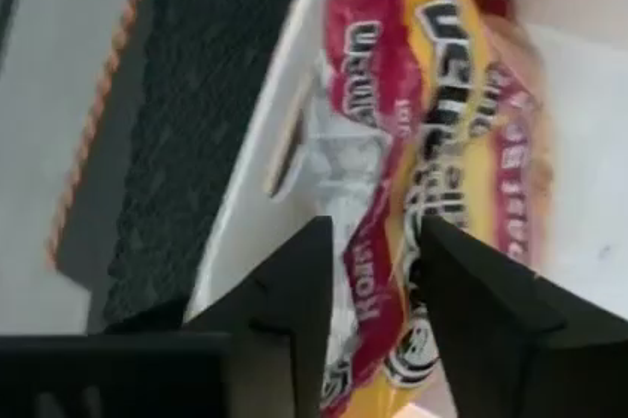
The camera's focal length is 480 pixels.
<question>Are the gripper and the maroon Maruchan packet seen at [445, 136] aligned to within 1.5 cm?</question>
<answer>No.</answer>
